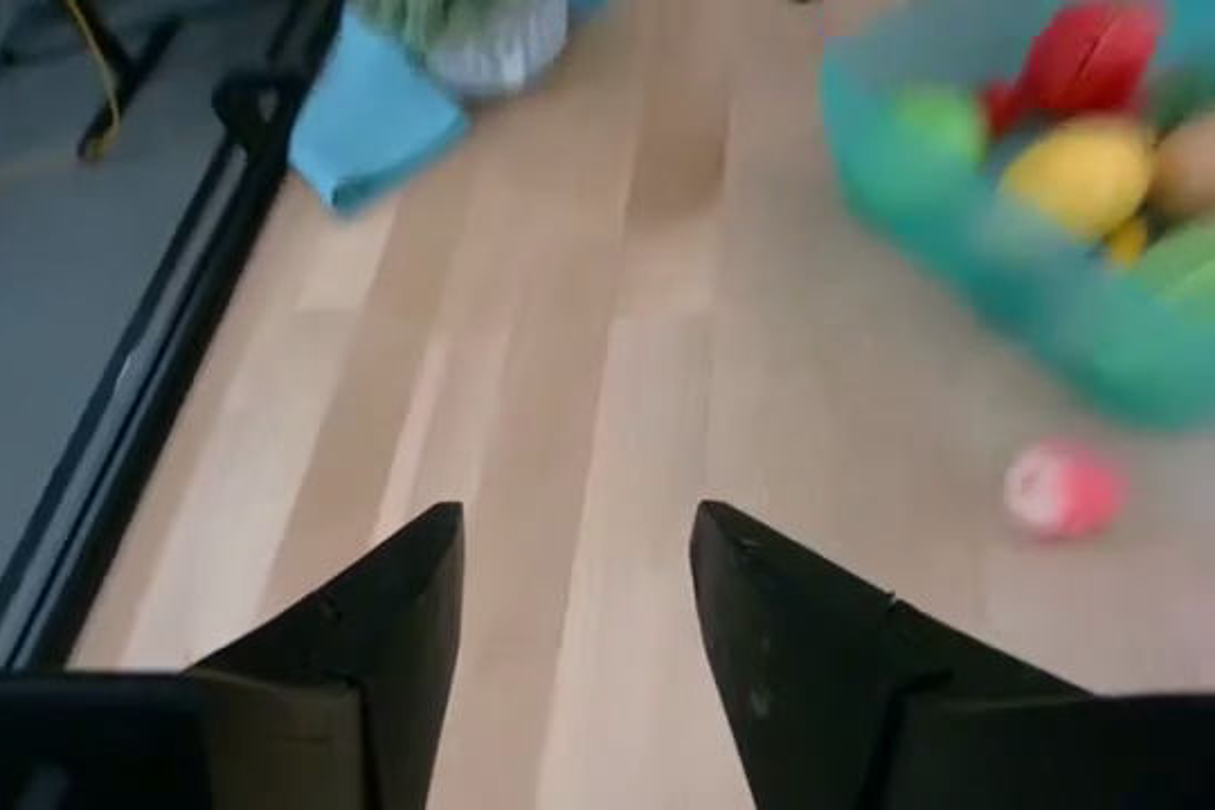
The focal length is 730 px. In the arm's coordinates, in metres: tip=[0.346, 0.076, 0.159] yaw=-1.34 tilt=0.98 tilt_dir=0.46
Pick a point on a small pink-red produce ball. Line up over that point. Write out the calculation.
Small pink-red produce ball: pixel (1063, 482)
Spot straight below the gripper: (694, 732)
Offset right in the image ≈ 0.122 m
Offset up in the image ≈ 0.062 m
Image right, in the arm's axes = (cos(yaw), sin(yaw)) = (cos(-1.34), sin(-1.34)) = (0.229, -0.973)
Image up, in the arm's axes = (-sin(yaw), cos(yaw)) = (0.973, 0.229)
Move = offset right × image right + offset up × image up = 0.122 × (0.229, -0.973) + 0.062 × (0.973, 0.229) = (0.088, -0.105) m
New position = tip + move = (0.346, 0.076) + (0.088, -0.105) = (0.434, -0.029) m
Length of the move = √(0.088² + (-0.105)²) = 0.137 m
Lined up before the move (within 0.02 m)? 0.137 ≥ 0.02, so no
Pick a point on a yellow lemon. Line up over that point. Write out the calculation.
Yellow lemon: pixel (1081, 172)
Spot straight below the gripper: (694, 732)
Offset right in the image ≈ 0.163 m
Offset up in the image ≈ 0.170 m
Image right, in the arm's axes = (cos(yaw), sin(yaw)) = (cos(-1.34), sin(-1.34)) = (0.229, -0.973)
Image up, in the arm's axes = (-sin(yaw), cos(yaw)) = (0.973, 0.229)
Move = offset right × image right + offset up × image up = 0.163 × (0.229, -0.973) + 0.170 × (0.973, 0.229) = (0.203, -0.120) m
New position = tip + move = (0.346, 0.076) + (0.203, -0.120) = (0.549, -0.044) m
Length of the move = √(0.203² + (-0.120)²) = 0.236 m
Lined up before the move (within 0.02 m)? 0.236 ≥ 0.02, so no
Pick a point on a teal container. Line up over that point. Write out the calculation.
Teal container: pixel (1117, 340)
Spot straight below the gripper: (694, 732)
Offset right in the image ≈ 0.148 m
Offset up in the image ≈ 0.101 m
Image right, in the arm's axes = (cos(yaw), sin(yaw)) = (cos(-1.34), sin(-1.34)) = (0.229, -0.973)
Image up, in the arm's axes = (-sin(yaw), cos(yaw)) = (0.973, 0.229)
Move = offset right × image right + offset up × image up = 0.148 × (0.229, -0.973) + 0.101 × (0.973, 0.229) = (0.132, -0.121) m
New position = tip + move = (0.346, 0.076) + (0.132, -0.121) = (0.478, -0.045) m
Length of the move = √(0.132² + (-0.121)²) = 0.179 m
Lined up before the move (within 0.02 m)? 0.179 ≥ 0.02, so no
